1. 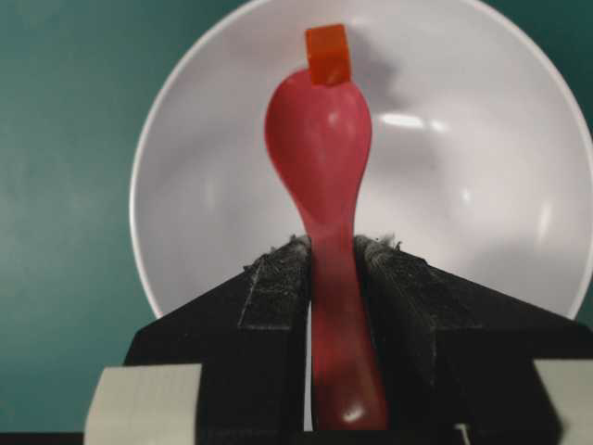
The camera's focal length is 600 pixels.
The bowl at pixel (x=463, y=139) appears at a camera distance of 23.3 cm.
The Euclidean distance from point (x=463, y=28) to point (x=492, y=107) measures 3.1 cm.
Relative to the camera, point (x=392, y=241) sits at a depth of 24.4 cm.
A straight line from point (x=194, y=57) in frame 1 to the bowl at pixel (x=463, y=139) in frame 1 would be 10.6 cm long.
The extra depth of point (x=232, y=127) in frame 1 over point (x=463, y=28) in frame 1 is 3.4 cm.
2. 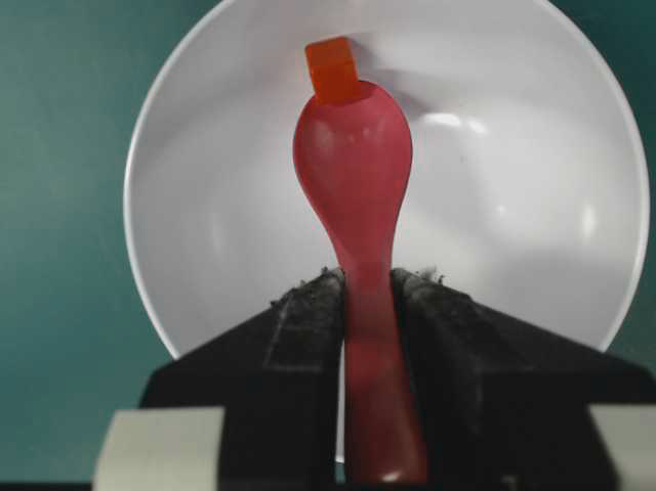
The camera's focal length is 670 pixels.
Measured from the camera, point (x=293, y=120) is 24.0 cm away.
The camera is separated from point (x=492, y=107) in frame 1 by 21.8 cm.
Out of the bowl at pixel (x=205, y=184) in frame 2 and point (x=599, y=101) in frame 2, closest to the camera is point (x=599, y=101) in frame 2.
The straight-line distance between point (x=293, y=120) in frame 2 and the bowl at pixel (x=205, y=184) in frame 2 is 4.0 cm.
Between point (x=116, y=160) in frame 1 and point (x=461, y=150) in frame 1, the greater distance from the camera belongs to point (x=116, y=160) in frame 1.
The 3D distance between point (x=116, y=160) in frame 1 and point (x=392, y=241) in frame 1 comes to 13.4 cm.
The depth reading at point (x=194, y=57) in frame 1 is 21.2 cm.
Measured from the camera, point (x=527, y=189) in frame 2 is 22.8 cm away.
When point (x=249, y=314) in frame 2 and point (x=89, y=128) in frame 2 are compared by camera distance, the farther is point (x=89, y=128) in frame 2.
